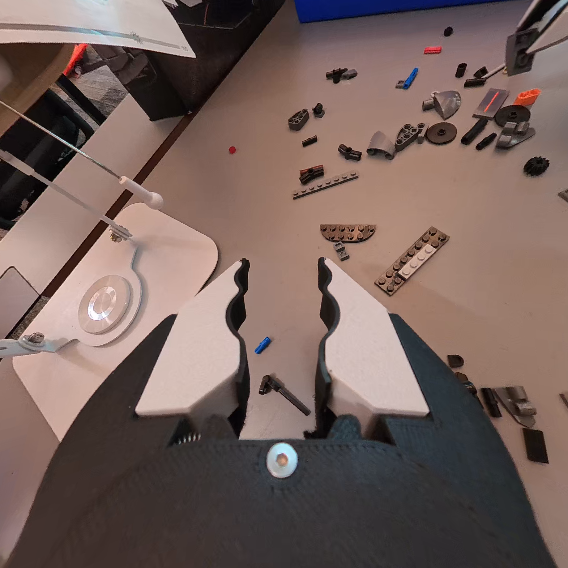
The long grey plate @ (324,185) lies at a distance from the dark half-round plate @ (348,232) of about 5.8cm.
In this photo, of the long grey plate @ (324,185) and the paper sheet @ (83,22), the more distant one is the long grey plate.
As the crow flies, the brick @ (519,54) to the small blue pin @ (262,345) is 28.2cm.
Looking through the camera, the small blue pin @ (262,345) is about 19.9cm away.
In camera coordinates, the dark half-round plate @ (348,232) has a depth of 21.6cm.
